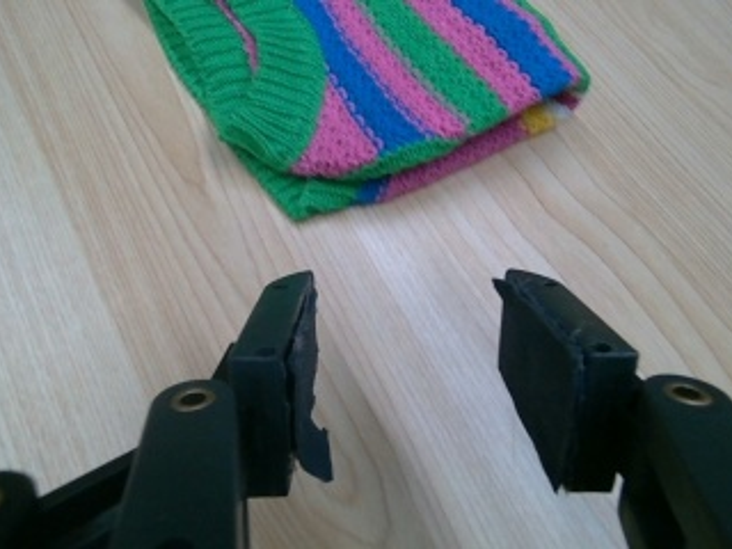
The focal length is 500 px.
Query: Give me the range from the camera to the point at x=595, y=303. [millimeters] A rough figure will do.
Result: It's 170 mm away.
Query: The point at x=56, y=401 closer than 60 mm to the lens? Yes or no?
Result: no
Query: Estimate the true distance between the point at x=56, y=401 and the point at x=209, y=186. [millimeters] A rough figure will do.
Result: About 77 mm apart.
